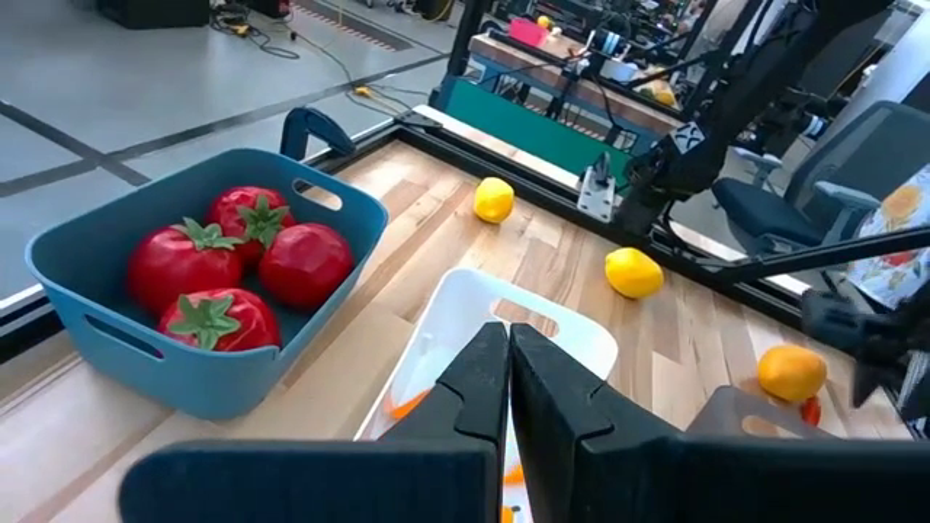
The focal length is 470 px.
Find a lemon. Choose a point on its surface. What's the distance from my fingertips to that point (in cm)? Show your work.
Where the fingertips would meet: at (512, 348), depth: about 11.0 cm
Lemon: at (491, 193), depth: about 57.3 cm
Ahead = object depth - fingertip depth = 57.3 - 11.0 = 46.3 cm
Right of the fingertips: about 1.8 cm
Down from the fingertips: about -10.6 cm
Total distance = sqrt(ahead^2 + right^2 + down^2) = sqrt(46.3^2 + 1.8^2 + (-10.6)^2) = 47.5 cm
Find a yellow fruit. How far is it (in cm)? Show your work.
Position in the image: (631, 269)
Edges: (612, 253), (652, 293)
Apparent size = sqrt((652 - 612)^2 + (293 - 253)^2) = 57 px
True size: about 6.5 cm
Depth = focal length * true size / apparent size = 470 * 6.5 / 57 = 53.6 cm
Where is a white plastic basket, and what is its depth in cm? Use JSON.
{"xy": [472, 291], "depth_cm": 36.2}
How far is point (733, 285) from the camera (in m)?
0.646
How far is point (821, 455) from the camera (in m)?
0.035
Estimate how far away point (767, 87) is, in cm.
51.0
